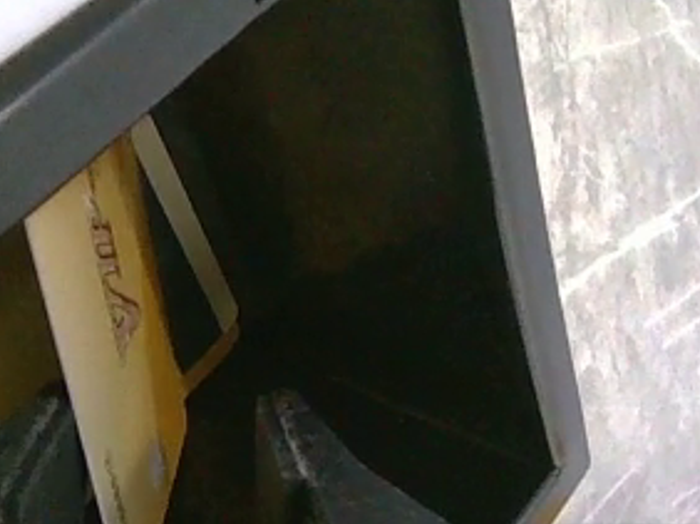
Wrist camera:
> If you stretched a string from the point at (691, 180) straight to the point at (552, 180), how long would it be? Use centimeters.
10.8
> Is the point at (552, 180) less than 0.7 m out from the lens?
yes
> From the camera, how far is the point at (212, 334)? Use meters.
0.203
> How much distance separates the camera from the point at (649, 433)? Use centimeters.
43.0
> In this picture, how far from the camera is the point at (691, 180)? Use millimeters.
393
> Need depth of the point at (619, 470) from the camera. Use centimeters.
41.6
